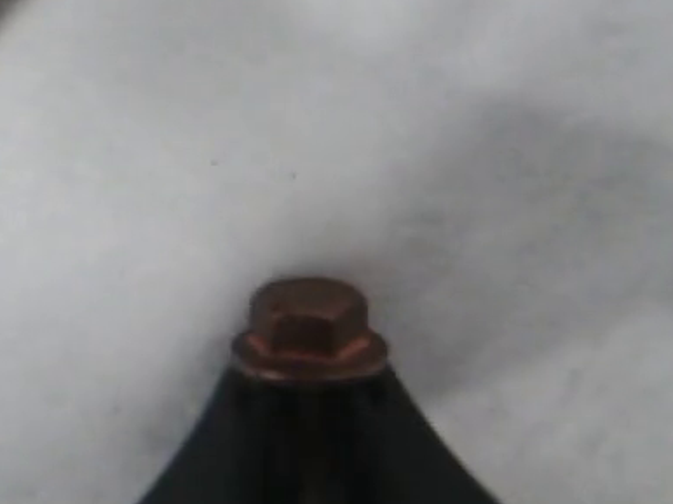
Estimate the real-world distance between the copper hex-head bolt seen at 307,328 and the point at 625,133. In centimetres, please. The distance is about 5.5 cm.
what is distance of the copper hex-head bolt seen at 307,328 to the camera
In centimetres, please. The copper hex-head bolt seen at 307,328 sits about 11.1 cm away.
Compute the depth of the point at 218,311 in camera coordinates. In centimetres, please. About 12.2 cm.
